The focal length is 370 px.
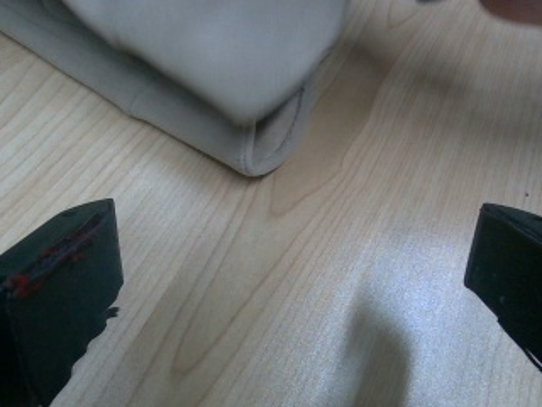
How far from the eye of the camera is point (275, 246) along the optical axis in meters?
0.124

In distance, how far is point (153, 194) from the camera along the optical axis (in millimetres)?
129

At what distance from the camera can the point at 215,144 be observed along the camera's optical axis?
0.133m

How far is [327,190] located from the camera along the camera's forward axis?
137mm

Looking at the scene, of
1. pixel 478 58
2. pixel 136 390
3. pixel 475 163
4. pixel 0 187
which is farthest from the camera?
pixel 478 58

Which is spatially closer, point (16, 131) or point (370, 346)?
point (370, 346)

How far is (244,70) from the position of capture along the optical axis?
122 mm

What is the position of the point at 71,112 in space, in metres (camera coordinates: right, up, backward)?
(-0.080, 0.036, -0.145)

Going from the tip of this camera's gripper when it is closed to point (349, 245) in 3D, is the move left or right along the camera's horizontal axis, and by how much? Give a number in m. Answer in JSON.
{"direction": "right", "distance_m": 0.021}

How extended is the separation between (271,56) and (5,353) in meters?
0.107

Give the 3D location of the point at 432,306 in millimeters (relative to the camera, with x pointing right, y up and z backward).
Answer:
(52, -33, -119)

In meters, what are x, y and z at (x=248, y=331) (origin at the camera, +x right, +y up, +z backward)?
(-0.007, -0.038, -0.109)

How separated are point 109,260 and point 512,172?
0.152 metres

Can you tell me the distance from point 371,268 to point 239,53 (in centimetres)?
8.4

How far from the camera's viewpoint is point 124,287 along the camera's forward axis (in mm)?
112

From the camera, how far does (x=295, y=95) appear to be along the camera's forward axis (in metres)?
0.158

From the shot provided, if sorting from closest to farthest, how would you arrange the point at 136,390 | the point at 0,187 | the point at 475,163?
the point at 136,390 < the point at 0,187 < the point at 475,163

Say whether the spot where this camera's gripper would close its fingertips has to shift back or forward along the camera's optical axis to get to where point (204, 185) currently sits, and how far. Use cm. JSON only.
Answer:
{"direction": "forward", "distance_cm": 1.9}

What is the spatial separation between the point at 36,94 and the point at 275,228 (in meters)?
0.114

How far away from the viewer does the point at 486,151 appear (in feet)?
0.505

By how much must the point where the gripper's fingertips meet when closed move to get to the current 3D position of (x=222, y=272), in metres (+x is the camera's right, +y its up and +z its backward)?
(-0.021, -0.014, -0.004)

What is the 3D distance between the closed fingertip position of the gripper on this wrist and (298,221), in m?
0.016

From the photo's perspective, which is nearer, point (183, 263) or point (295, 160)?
point (183, 263)

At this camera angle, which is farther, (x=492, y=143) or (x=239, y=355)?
(x=492, y=143)

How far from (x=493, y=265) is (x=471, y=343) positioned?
4.5 cm

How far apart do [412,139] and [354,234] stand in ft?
0.175

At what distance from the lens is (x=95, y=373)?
0.099 m
